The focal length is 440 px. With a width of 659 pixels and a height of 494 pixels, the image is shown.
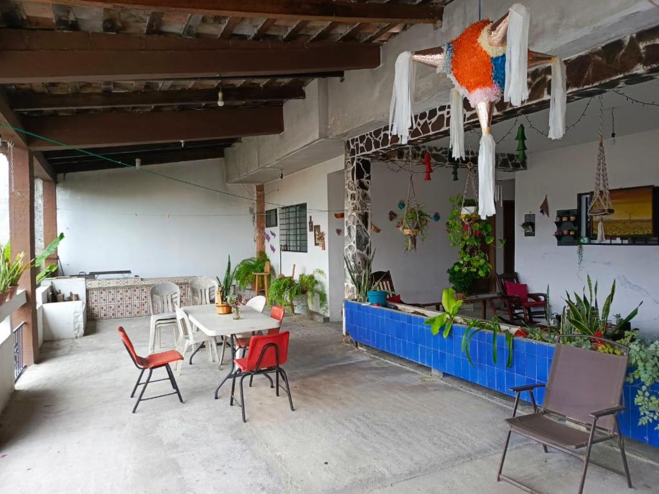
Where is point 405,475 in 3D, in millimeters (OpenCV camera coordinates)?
(480, 1453, 2812)

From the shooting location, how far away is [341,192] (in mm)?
7914

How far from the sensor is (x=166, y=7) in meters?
3.16

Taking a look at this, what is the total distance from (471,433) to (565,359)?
92cm

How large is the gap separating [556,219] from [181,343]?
5.74 metres

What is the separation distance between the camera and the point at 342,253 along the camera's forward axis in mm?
7867

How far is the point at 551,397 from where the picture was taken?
2982mm

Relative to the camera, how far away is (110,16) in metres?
3.80

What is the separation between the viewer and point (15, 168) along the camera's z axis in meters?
5.57

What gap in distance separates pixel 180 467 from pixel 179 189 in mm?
8373

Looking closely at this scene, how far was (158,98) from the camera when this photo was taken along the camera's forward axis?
562cm

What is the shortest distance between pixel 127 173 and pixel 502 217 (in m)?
8.41

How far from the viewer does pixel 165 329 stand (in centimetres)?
766

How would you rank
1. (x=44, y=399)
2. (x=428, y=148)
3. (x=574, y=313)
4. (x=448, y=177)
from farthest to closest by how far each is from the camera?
(x=448, y=177) > (x=428, y=148) > (x=44, y=399) > (x=574, y=313)

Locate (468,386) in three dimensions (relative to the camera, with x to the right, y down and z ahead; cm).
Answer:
(138, 138, 440)

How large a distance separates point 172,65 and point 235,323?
260 cm

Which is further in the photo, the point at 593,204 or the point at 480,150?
the point at 593,204

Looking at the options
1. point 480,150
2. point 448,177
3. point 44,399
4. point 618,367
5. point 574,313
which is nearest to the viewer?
point 480,150

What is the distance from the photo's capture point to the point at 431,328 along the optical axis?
453cm

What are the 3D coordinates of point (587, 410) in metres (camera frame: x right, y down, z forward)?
(1.62, 1.03, 2.77)

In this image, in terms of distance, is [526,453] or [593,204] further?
[593,204]

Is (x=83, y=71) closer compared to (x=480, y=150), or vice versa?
(x=480, y=150)

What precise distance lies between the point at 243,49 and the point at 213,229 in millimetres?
6860
